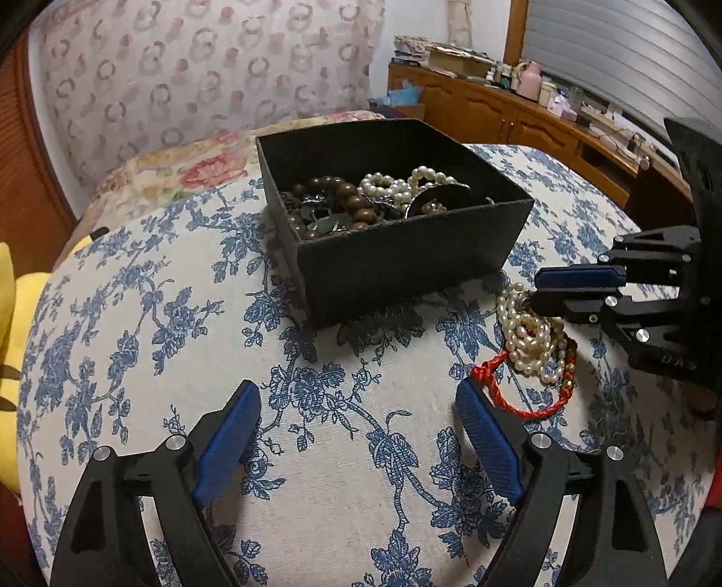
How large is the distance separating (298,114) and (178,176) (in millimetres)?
1228

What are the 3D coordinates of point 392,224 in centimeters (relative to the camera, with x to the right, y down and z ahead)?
(1.2, -2.6, 10.5)

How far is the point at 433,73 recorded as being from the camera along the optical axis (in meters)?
1.398

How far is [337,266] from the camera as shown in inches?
4.35

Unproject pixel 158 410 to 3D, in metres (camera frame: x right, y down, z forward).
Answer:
(-0.099, 0.056, 0.107)

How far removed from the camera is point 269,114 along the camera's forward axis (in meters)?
1.634

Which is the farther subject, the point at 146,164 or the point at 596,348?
the point at 146,164

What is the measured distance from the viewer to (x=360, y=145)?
199 mm

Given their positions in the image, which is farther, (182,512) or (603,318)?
(603,318)

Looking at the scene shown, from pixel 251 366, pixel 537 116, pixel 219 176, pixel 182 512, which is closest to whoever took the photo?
pixel 182 512

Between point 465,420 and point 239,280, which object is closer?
point 465,420

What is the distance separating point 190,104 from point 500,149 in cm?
188.5

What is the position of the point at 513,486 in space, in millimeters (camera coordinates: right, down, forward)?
(41, 50, 56)

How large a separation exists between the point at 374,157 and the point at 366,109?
6.920ft

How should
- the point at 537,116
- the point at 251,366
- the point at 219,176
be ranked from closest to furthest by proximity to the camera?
the point at 251,366 → the point at 219,176 → the point at 537,116

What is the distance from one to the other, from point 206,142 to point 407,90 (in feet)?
4.163

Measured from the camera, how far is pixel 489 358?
0.135m

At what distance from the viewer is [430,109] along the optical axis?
5.107 feet

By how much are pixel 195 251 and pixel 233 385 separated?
0.107 m

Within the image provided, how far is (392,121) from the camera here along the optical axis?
19.5 cm

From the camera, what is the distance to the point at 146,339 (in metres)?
0.131

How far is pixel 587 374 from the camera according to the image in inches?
5.02

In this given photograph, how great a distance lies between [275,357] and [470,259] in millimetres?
112
